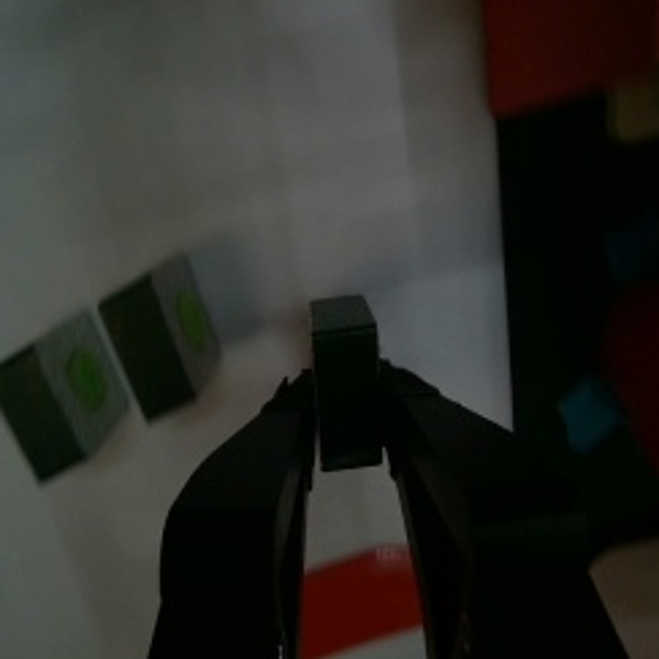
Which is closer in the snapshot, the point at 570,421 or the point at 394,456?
the point at 394,456

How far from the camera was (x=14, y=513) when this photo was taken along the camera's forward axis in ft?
0.756

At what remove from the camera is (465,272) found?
0.652ft

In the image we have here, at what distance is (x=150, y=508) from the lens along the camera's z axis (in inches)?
8.99

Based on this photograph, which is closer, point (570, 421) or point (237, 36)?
point (237, 36)

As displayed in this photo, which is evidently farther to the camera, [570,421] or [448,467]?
[570,421]

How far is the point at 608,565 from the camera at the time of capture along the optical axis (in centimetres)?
23.4

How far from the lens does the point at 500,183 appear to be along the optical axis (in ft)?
0.623

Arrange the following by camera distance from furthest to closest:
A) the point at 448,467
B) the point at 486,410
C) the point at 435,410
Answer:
the point at 486,410
the point at 435,410
the point at 448,467

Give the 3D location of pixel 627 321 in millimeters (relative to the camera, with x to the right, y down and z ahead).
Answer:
(138, -3, 194)

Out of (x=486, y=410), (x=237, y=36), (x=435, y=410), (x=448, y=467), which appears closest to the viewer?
(x=448, y=467)

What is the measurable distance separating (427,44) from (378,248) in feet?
0.218

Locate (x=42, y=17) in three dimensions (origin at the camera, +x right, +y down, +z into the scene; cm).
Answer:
(-12.0, -9.8, 17.7)

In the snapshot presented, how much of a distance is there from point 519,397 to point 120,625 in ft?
0.806

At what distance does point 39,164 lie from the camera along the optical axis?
19.0 centimetres

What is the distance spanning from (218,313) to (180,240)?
31 mm

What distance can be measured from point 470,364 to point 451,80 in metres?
0.098

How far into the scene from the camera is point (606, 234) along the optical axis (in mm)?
194

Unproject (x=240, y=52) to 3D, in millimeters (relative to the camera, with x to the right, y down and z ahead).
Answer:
(-38, -87, 178)

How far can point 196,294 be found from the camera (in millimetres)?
197

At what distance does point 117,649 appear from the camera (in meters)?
0.250

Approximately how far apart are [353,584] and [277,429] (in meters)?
0.165

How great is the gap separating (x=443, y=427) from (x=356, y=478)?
0.134 meters
